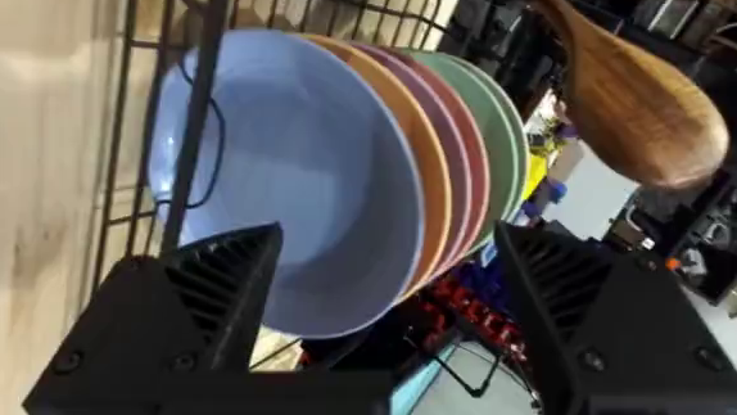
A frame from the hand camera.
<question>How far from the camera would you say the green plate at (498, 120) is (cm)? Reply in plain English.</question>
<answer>The scene depth at the green plate at (498, 120) is 32.5 centimetres.</answer>
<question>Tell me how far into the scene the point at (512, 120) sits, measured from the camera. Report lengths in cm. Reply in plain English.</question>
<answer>From the viewpoint of this photo, the point at (512, 120) is 34.0 centimetres away.</answer>
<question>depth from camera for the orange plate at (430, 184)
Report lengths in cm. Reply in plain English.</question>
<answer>From where the picture was taken, the orange plate at (430, 184) is about 25.3 centimetres away.</answer>
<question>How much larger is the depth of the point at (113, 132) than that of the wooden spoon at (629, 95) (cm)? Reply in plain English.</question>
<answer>Along the optical axis, the point at (113, 132) lies beyond the wooden spoon at (629, 95) by 6.3 centimetres.</answer>
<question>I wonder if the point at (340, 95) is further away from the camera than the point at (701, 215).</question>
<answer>no</answer>
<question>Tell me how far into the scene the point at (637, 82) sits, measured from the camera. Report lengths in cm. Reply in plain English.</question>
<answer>In this image, the depth of the point at (637, 82) is roughly 21.2 centimetres.</answer>
